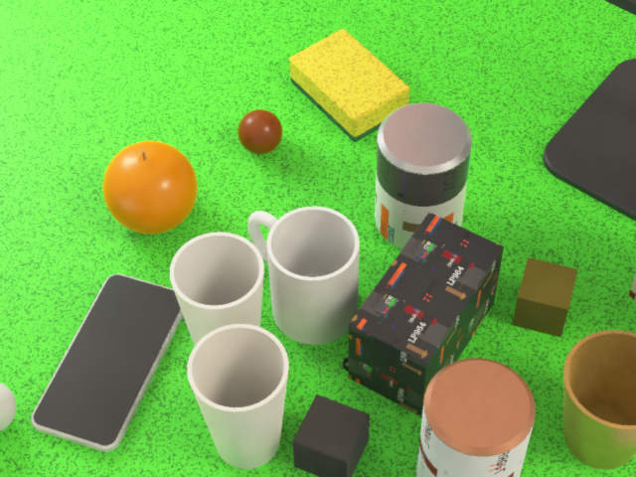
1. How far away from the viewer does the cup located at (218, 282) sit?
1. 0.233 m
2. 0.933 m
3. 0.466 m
2
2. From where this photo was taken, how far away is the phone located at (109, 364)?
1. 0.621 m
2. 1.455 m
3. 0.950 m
3
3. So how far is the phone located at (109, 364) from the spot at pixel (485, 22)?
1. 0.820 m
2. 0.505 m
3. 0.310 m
2
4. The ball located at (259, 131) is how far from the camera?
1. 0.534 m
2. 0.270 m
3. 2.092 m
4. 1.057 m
4
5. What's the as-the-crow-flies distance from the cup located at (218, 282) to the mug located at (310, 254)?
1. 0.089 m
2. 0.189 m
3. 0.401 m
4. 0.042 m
1
